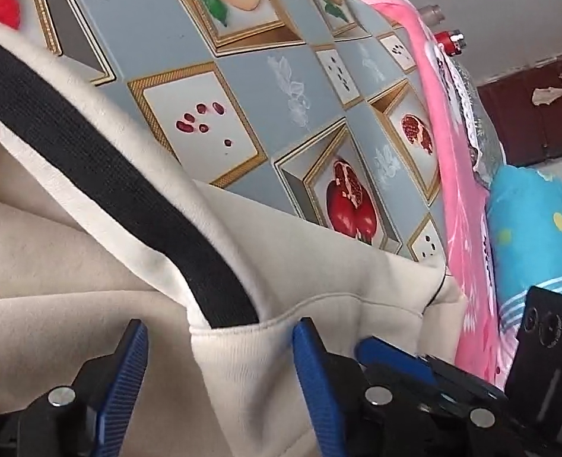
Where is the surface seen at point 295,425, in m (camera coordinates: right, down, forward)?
(0.009, 0.084, 0.141)

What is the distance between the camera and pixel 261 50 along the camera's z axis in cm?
24.1

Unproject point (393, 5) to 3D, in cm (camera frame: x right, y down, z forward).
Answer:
(23.0, -41.9, 58.1)

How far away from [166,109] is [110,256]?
86 mm

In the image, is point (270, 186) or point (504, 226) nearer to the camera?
point (270, 186)

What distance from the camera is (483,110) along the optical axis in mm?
796

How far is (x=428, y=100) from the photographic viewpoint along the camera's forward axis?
52.7 centimetres

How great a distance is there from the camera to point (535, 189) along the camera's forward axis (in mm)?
847

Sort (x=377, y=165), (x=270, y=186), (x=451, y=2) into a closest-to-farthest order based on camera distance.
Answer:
1. (x=270, y=186)
2. (x=377, y=165)
3. (x=451, y=2)

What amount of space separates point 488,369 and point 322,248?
2.054 feet

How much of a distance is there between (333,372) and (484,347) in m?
0.635

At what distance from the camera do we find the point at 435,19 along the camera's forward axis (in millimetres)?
937

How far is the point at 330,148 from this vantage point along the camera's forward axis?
280 millimetres

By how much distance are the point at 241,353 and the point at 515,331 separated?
0.940 m

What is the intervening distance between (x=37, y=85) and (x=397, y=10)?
68.9cm

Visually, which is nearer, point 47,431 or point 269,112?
point 47,431

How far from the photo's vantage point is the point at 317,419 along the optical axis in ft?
0.278

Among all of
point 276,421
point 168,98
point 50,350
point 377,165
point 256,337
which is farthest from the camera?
point 377,165

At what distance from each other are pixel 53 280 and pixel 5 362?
0.101ft

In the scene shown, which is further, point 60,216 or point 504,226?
point 504,226

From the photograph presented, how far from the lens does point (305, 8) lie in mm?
324

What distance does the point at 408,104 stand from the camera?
433 mm

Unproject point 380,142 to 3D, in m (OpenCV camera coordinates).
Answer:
(0.107, -0.090, 0.369)
